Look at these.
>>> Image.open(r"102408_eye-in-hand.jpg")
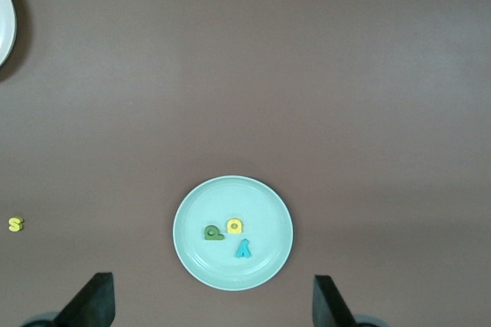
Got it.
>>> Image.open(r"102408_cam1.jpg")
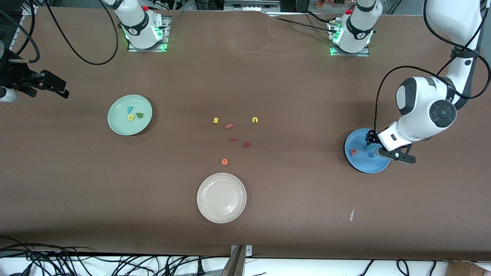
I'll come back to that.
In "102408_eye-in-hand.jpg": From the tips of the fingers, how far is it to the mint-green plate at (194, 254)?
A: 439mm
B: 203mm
A

